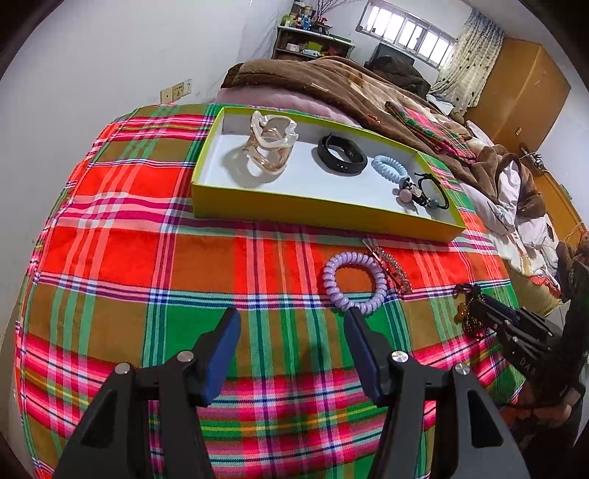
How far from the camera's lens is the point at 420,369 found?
65 mm

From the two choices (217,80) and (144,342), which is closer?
(144,342)

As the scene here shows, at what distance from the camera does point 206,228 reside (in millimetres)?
158

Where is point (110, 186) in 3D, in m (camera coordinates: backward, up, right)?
(-0.153, 0.062, -0.165)

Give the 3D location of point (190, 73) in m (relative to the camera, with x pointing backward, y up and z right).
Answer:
(-0.846, 0.970, -0.542)

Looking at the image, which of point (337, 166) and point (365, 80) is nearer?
point (337, 166)

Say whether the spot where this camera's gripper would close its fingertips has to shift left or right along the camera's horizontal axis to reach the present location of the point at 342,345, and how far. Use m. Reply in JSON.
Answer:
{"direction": "right", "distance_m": 0.033}

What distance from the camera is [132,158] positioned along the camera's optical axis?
0.585ft

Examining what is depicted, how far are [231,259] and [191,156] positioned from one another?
13.0 centimetres

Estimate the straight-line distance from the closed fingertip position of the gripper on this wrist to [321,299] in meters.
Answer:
0.03

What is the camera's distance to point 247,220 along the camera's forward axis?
17.0cm

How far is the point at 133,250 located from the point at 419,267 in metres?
0.24

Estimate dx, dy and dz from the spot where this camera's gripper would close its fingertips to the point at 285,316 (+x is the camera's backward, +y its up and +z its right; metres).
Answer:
(-0.008, -0.005, -0.003)

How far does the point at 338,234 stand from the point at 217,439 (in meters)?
0.17

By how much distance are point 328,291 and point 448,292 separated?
136 mm

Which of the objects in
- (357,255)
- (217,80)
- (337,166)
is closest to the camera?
(357,255)

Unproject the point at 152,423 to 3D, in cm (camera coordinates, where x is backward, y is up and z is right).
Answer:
(-8.1, -9.4, -7.7)

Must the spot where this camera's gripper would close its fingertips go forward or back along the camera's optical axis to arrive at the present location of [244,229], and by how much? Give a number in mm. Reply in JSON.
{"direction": "forward", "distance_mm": 35}

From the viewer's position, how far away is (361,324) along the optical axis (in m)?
0.10

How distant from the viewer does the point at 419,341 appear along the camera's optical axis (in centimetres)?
14.7

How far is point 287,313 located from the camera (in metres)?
0.14

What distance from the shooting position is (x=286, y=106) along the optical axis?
0.40 m

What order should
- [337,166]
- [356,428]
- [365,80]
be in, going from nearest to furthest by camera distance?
[356,428] → [337,166] → [365,80]

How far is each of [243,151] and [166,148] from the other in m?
0.09

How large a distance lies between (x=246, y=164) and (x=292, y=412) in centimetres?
21.0

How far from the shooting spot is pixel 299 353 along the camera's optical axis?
5.04 inches
